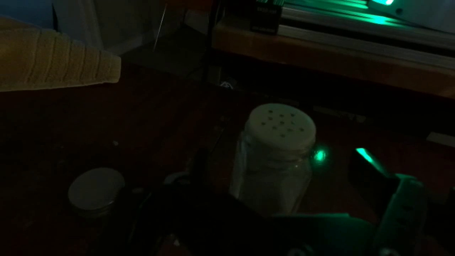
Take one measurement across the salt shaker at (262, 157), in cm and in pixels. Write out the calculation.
Actual span: about 4.7 cm
Edge pixels: (235, 153), (311, 166)
Apparent span = sqrt((311 - 235)^2 + (166 - 153)^2) = 77 px
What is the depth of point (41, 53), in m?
0.363
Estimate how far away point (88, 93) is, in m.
0.336
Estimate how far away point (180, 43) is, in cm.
234.9
